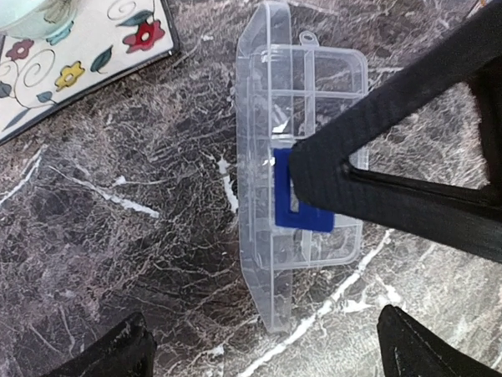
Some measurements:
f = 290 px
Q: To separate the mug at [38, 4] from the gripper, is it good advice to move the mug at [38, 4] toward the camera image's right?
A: no
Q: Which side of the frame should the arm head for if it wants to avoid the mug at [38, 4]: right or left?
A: right
